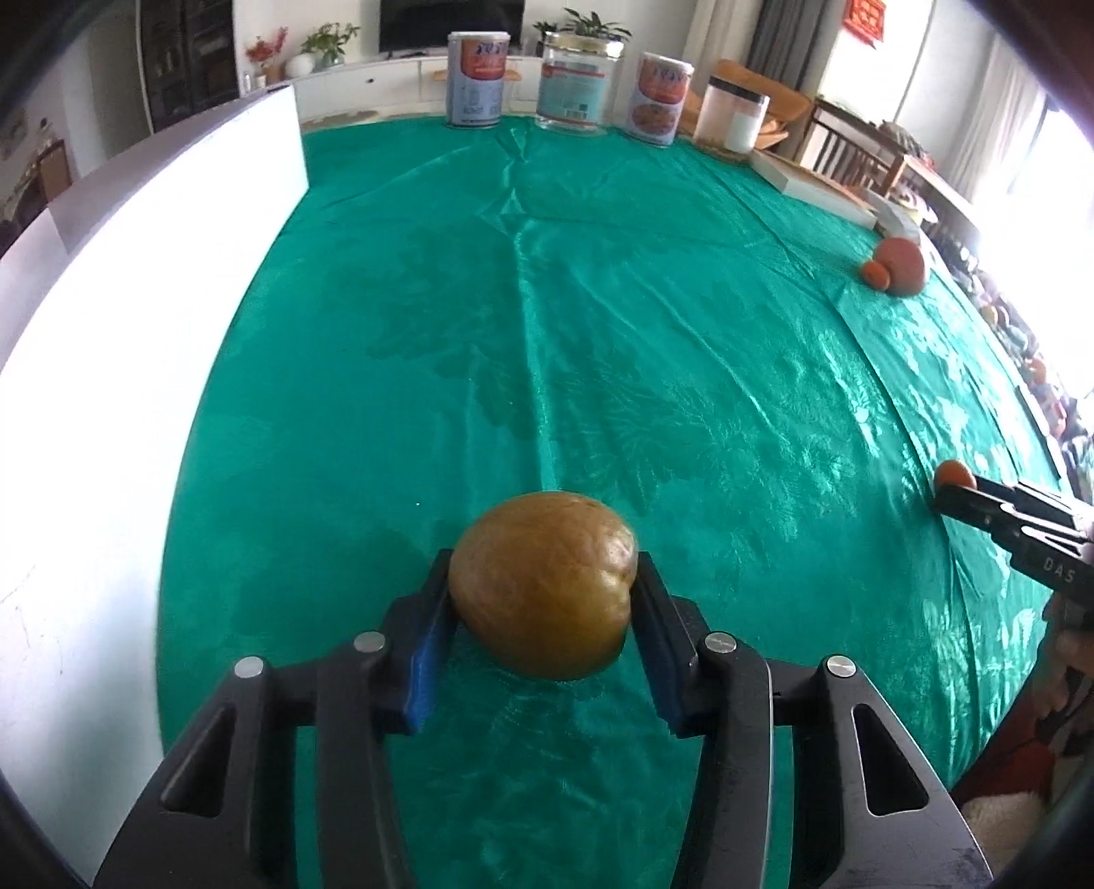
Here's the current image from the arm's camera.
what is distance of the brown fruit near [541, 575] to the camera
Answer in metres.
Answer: about 0.091 m
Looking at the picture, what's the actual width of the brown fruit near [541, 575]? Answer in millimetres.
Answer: about 44 mm
